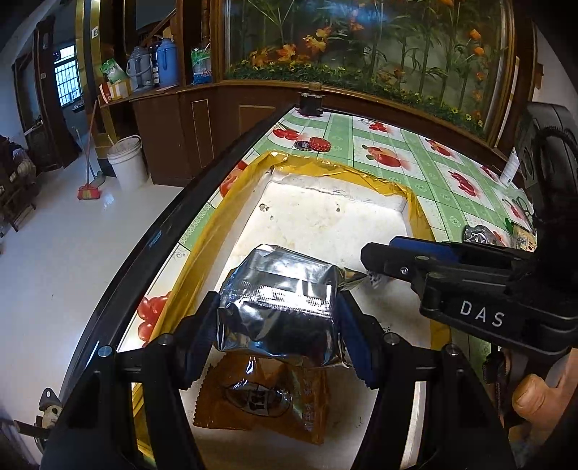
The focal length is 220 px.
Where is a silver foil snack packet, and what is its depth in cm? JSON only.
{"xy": [278, 307], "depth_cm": 10.4}
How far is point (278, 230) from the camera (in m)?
0.220
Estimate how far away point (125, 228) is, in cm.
123.3
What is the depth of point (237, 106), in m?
1.161
